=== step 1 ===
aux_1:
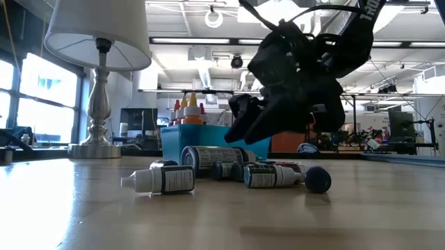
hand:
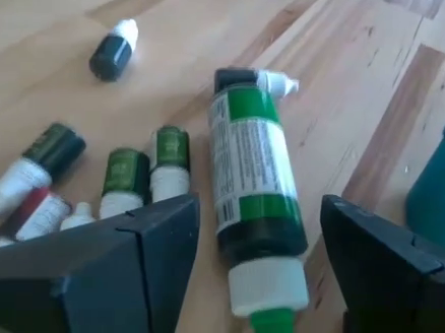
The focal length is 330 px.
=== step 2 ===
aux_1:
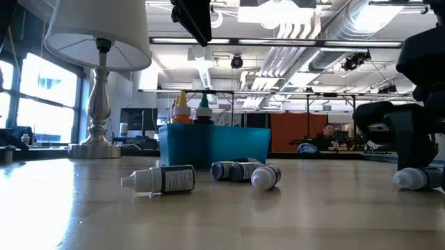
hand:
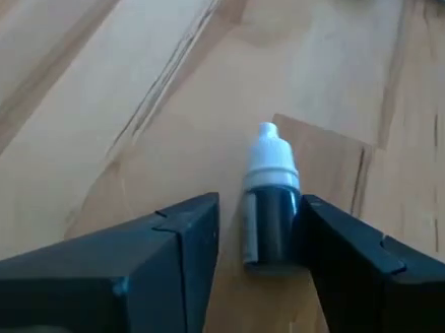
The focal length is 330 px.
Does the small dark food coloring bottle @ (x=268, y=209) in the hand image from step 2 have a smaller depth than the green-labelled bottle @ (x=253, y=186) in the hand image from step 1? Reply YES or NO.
YES
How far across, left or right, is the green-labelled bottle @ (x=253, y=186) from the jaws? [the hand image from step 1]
left by 0.3 cm
